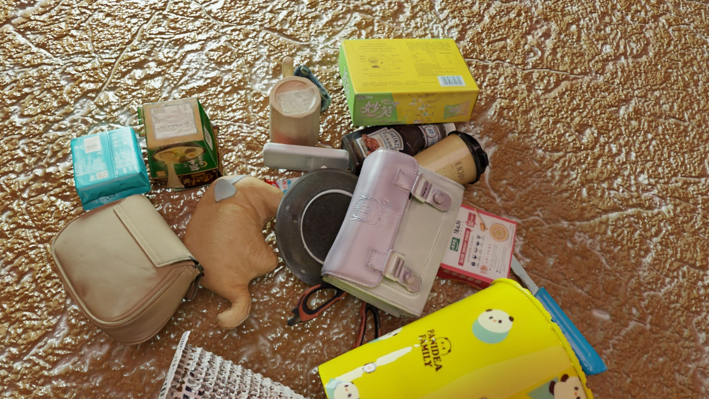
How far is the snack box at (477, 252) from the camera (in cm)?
78.4
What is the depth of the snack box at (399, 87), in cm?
87.2
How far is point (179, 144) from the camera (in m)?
0.72
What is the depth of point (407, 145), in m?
0.83
